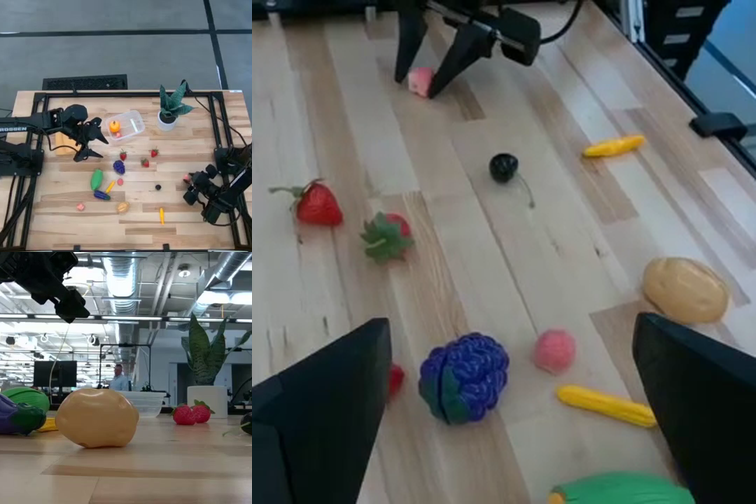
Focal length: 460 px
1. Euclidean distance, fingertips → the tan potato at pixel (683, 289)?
0.247m
